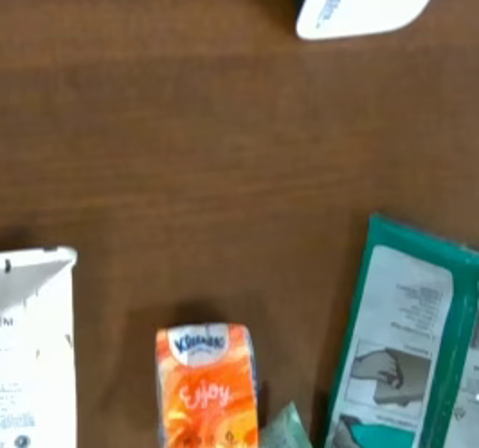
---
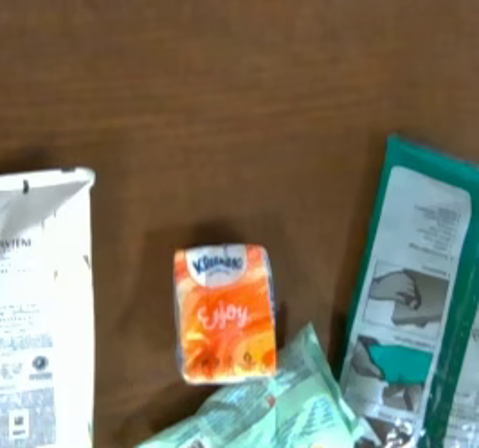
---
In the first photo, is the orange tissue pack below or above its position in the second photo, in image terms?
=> below
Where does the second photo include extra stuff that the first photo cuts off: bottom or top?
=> bottom
